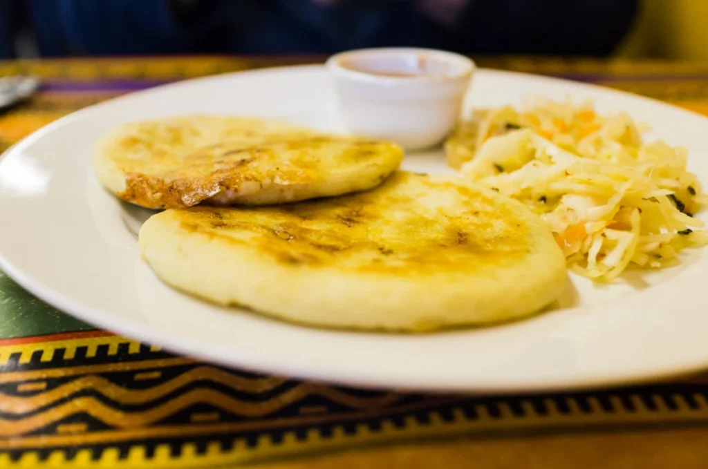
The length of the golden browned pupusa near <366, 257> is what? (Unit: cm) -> Roughly 12.2 centimeters.
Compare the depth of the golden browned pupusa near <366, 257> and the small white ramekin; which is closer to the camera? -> The golden browned pupusa is closer to the camera.
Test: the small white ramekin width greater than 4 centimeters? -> Yes.
